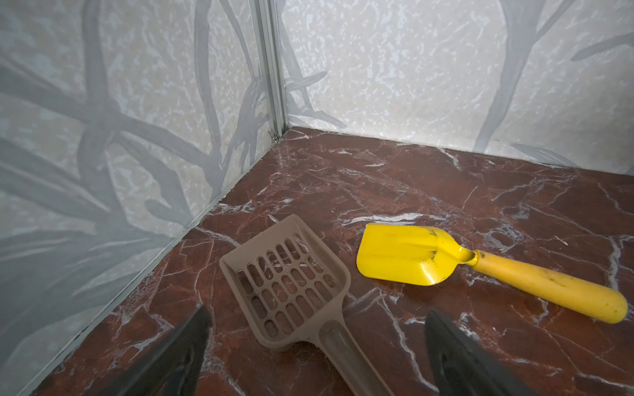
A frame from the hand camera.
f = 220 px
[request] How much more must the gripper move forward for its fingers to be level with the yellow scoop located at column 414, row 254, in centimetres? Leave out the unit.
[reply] 9.8
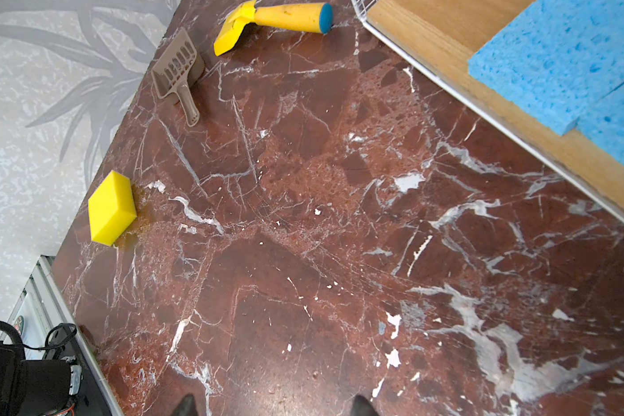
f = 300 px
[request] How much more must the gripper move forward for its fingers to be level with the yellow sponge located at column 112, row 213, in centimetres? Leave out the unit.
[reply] 34.3
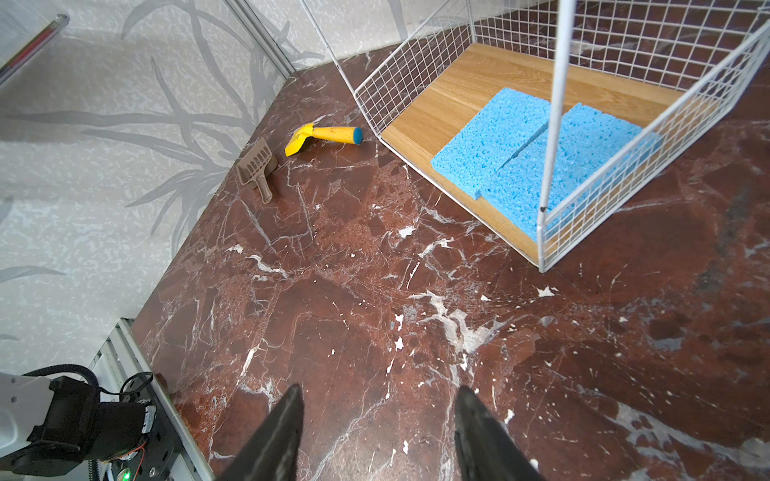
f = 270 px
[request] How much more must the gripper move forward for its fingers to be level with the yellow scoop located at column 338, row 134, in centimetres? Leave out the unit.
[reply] 42.7
